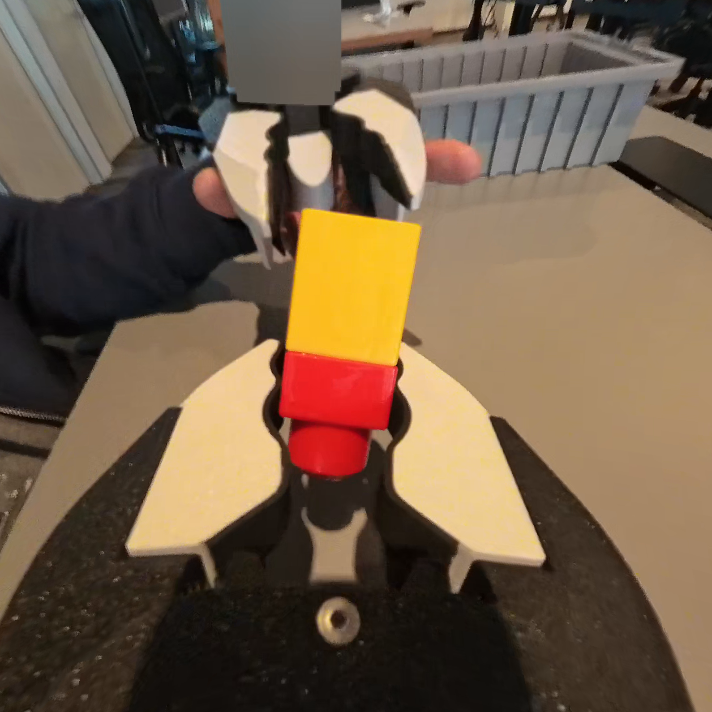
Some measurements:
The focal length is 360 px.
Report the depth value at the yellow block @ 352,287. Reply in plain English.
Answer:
The camera sees the yellow block @ 352,287 at a depth of 9.9 centimetres.
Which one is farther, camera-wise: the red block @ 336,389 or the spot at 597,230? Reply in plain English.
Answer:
For the red block @ 336,389 versus the spot at 597,230, the deeper object is the spot at 597,230.
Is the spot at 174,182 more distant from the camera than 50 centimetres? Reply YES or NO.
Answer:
NO
